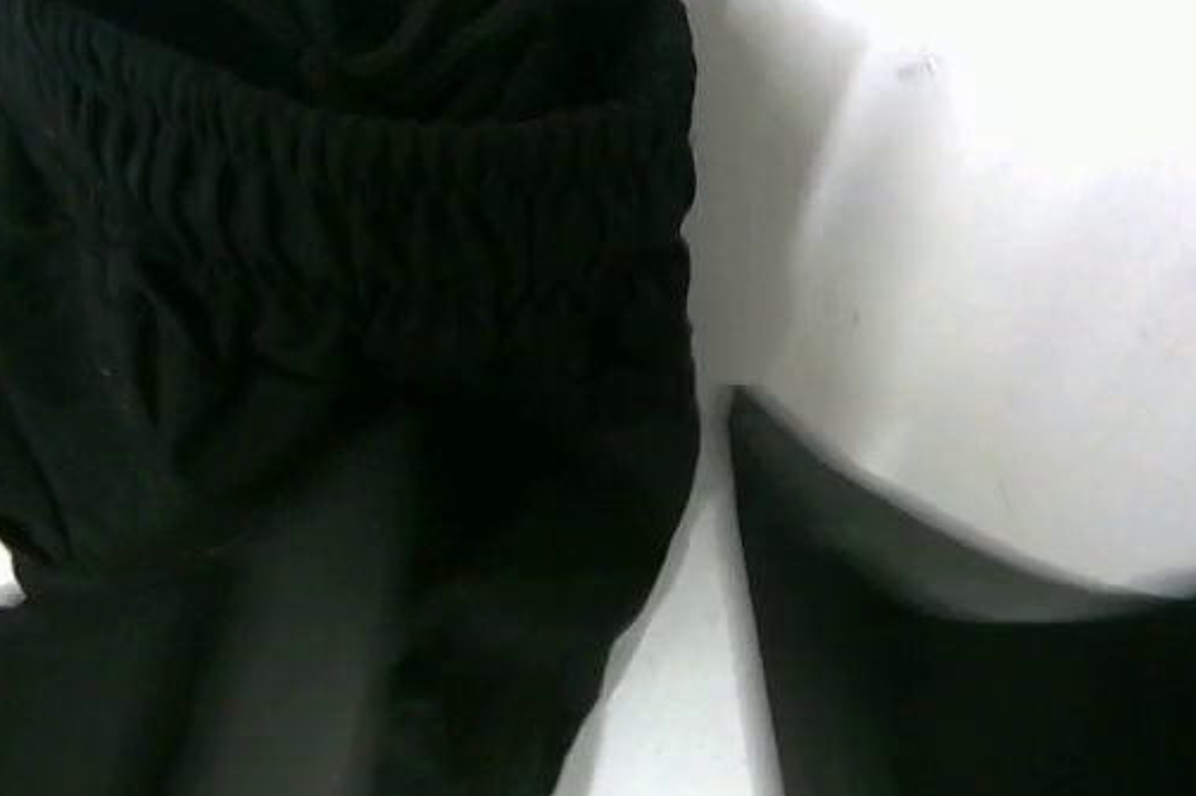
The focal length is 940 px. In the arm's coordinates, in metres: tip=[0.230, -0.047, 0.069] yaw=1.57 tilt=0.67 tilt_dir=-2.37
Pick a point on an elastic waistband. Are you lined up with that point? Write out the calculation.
Elastic waistband: pixel (310, 162)
Spot straight below the gripper: (566, 408)
Error right in the picture ≈ -0.022 m
Error up in the picture ≈ 0.044 m
Picture right, in the arm's axes = (cos(yaw), sin(yaw)) = (cos(1.57), sin(1.57)) = (0.001, 1.000)
Picture up, in the arm's axes = (-sin(yaw), cos(yaw)) = (-1.000, 0.001)
Move = error right * picture right + error up * picture up = -0.022 * (0.001, 1.000) + 0.044 * (-1.000, 0.001) = (-0.044, -0.022) m
New position = tip + move = (0.230, -0.047) + (-0.044, -0.022) = (0.186, -0.069) m
Distance to move = sqrt((-0.044)^2 + (-0.022)^2) = 0.049 m
Lined up (within 0.02 m)? 0.049 >= 0.02, so no
